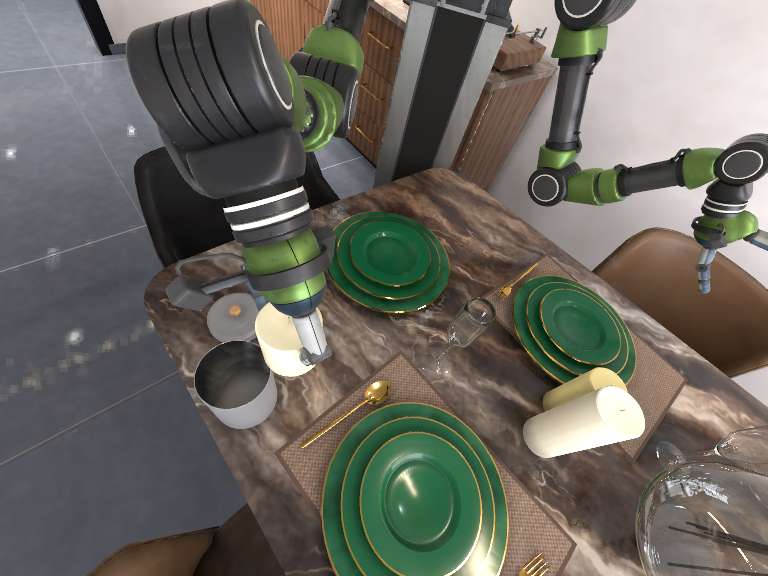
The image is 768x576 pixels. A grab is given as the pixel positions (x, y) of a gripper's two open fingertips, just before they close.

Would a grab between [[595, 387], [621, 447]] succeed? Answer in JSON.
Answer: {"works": true}

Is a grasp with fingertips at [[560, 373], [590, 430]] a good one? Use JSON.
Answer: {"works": false, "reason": "finger_hits_object"}

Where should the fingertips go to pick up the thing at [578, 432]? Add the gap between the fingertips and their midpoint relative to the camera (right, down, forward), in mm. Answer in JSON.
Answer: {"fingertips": [[590, 387], [625, 446]], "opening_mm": 90, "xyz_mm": [345, 197, 520]}

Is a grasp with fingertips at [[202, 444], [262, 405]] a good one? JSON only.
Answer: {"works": false, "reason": "finger_hits_object"}

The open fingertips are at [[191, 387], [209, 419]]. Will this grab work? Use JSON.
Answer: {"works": false, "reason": "slips"}

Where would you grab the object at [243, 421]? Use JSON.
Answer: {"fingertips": [[215, 419], [276, 392]]}

